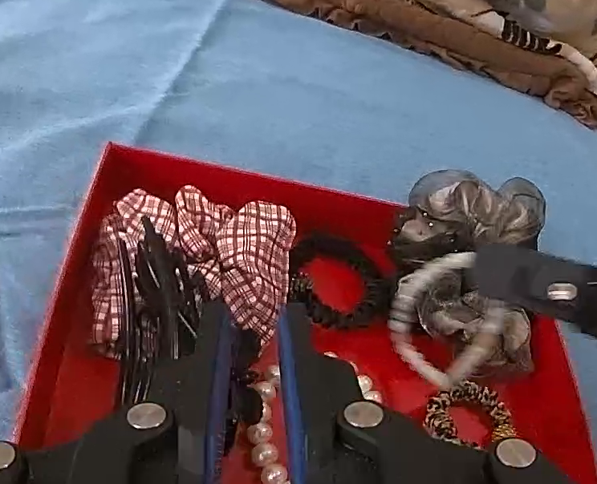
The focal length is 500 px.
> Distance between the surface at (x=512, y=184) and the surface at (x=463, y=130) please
17.3cm.
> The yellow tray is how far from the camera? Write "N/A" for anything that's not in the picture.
N/A
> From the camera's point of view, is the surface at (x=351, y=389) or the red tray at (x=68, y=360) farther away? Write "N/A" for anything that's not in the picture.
The red tray at (x=68, y=360).
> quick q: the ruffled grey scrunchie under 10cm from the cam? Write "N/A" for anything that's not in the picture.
No.
